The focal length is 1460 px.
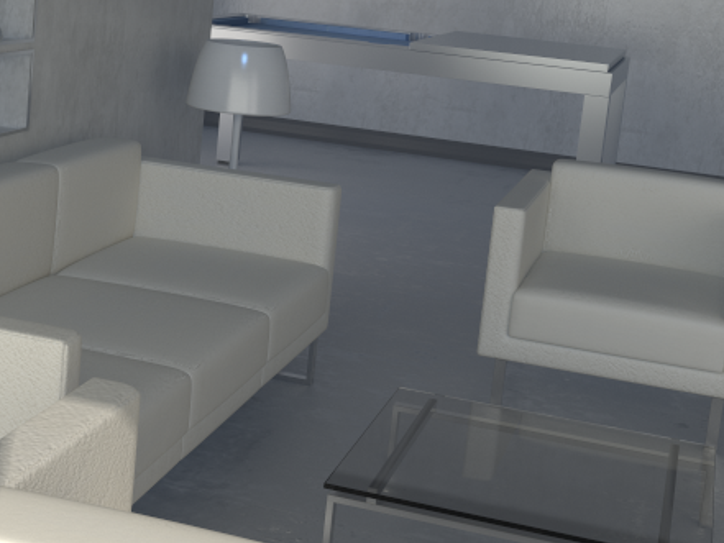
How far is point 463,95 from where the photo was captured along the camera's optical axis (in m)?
8.84

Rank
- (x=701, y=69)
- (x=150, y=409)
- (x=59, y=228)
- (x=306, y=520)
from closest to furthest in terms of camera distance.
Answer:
(x=150, y=409)
(x=306, y=520)
(x=59, y=228)
(x=701, y=69)

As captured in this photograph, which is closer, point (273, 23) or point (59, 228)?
point (59, 228)

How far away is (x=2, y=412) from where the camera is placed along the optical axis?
98.9 inches

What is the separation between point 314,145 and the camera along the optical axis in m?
8.92

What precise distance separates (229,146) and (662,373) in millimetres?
4154

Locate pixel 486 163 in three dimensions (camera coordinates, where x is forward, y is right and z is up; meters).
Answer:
(8.88, 0.75, 0.66)

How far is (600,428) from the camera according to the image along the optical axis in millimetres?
3624

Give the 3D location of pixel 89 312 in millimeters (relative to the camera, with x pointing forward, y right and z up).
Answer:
(3408, -642, -98)

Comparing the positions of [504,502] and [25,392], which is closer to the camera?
[25,392]

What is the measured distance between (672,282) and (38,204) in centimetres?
190

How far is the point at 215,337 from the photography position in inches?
132

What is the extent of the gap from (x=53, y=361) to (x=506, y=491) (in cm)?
111

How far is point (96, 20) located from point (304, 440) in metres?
1.46

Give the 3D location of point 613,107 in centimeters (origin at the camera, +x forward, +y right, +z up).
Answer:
(735, 124, 82)

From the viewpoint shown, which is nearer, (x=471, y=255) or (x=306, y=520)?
(x=306, y=520)

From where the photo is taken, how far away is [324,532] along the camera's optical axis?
3.13 meters

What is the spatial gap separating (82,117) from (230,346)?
1.32 metres

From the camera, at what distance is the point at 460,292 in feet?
18.4

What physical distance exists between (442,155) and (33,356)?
6601 mm

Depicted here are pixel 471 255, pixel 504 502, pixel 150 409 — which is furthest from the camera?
pixel 471 255

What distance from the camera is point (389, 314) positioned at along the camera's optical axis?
5.20 m

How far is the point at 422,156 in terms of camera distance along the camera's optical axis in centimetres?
892
